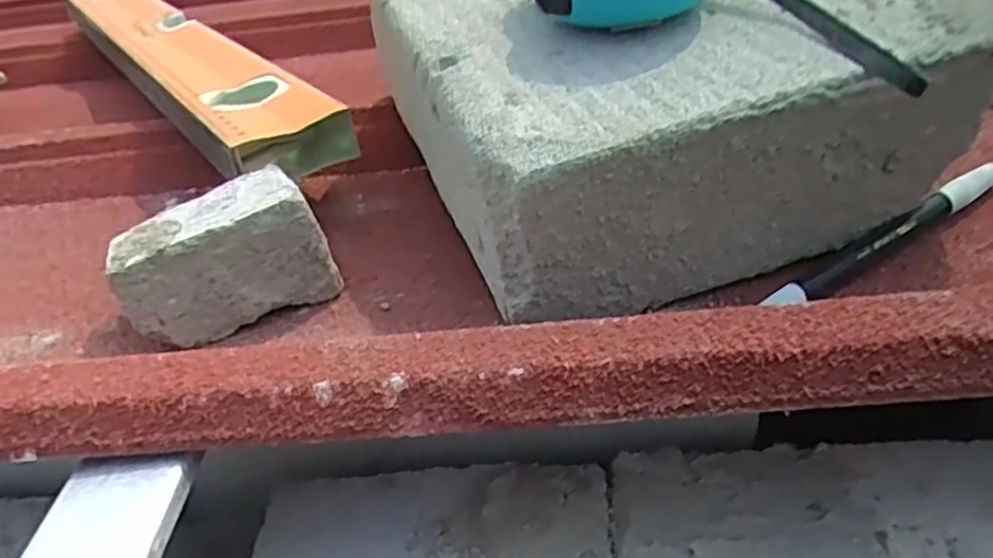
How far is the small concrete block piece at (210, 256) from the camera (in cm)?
31.8
